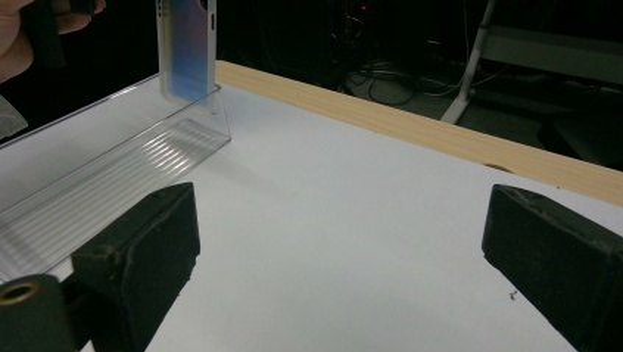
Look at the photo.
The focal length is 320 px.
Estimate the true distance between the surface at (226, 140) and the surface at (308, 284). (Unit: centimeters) 22.1 cm
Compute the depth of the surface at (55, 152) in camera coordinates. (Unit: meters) 0.398 m
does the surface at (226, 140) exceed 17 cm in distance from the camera yep
